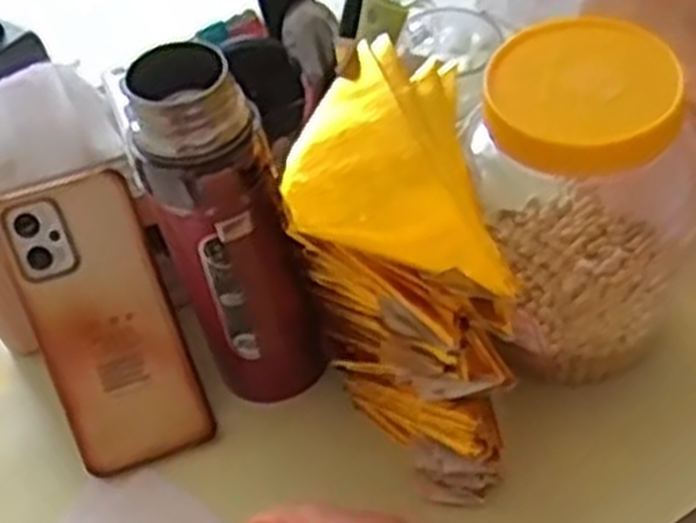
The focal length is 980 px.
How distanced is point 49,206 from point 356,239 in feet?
0.68

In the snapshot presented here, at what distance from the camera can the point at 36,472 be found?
1.936ft

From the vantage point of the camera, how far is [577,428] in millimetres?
579

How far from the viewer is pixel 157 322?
0.58 meters

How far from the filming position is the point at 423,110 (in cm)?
51.7

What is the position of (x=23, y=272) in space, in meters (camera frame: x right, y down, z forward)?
(-0.177, 0.008, 0.575)

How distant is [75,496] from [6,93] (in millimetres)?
234

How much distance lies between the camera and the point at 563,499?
0.57m

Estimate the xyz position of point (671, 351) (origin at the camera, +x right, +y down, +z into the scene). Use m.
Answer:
(0.197, 0.054, 0.576)

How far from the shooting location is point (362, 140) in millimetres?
489

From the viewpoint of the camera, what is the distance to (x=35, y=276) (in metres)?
0.57

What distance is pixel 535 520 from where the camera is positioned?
569mm

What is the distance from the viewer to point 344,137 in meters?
0.49

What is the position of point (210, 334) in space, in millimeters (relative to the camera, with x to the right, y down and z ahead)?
(-77, 42, 570)
